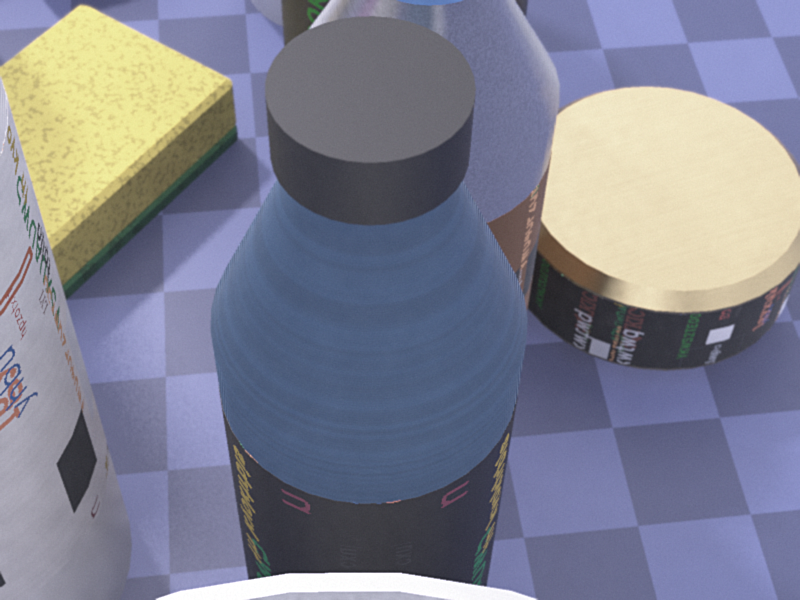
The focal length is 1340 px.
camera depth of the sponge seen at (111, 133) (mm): 393
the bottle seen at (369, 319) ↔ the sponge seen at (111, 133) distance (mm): 212
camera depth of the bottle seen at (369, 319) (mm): 204
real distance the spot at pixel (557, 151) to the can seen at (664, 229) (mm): 39
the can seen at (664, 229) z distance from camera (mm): 363
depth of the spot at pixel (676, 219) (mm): 365
